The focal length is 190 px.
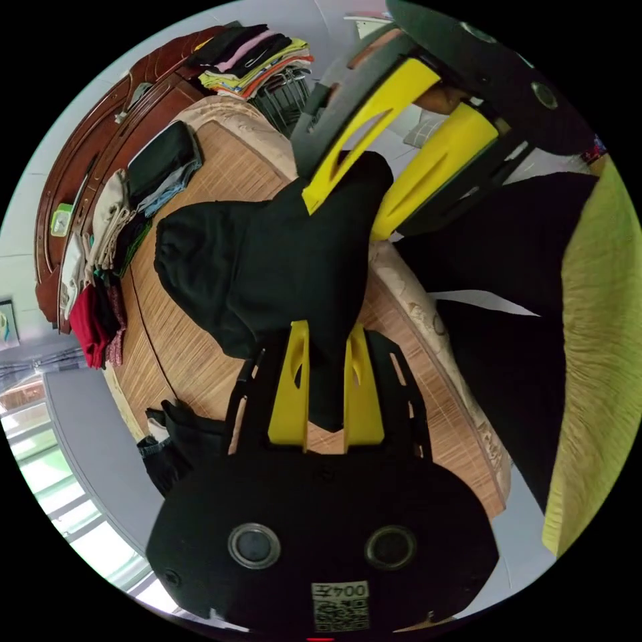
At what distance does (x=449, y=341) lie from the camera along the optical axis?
0.335m

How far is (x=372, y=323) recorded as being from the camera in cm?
36.1

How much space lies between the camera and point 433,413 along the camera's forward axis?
349 millimetres

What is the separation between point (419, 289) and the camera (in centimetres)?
34.9

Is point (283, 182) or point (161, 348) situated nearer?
point (283, 182)

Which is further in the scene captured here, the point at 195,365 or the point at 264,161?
the point at 195,365

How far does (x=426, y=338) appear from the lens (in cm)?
33.9

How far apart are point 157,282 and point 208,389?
41.4 centimetres

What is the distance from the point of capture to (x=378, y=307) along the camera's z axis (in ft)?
1.163

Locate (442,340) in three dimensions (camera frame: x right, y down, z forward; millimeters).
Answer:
(238, 26, 333)

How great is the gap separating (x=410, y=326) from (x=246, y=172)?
0.554 meters

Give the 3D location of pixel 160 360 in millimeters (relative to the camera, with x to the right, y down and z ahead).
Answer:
(-580, 120, 524)

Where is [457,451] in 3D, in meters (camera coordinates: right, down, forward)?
(0.341, 0.316, 0.345)

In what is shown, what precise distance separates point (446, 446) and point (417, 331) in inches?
12.08

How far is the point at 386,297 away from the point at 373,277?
0.045 metres

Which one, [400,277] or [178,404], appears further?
[178,404]

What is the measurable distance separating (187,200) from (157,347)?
51.1 centimetres

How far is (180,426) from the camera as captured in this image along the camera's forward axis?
444mm

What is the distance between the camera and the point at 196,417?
49.8 cm

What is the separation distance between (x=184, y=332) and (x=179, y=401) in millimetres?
266

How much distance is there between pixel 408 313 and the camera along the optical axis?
34.4cm
